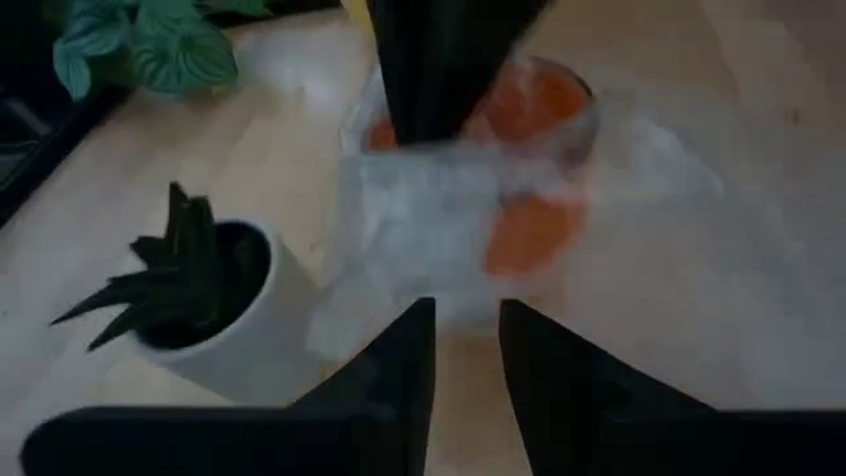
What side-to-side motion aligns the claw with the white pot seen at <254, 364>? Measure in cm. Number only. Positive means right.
-8.6
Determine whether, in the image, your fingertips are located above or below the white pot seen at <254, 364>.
above
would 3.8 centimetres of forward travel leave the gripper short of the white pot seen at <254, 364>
yes
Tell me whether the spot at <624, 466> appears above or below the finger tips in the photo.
below
